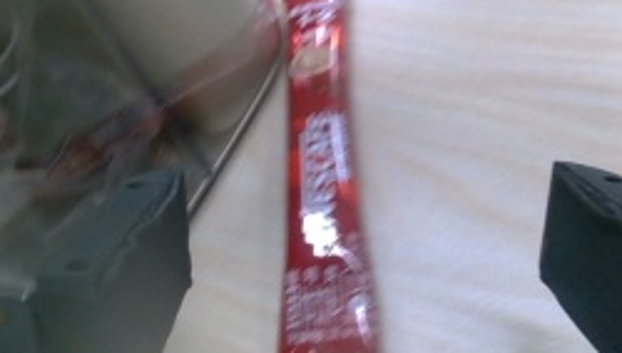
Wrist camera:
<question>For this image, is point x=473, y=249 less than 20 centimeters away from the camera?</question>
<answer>yes</answer>
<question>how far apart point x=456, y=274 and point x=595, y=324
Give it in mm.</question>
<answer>62 millimeters</answer>
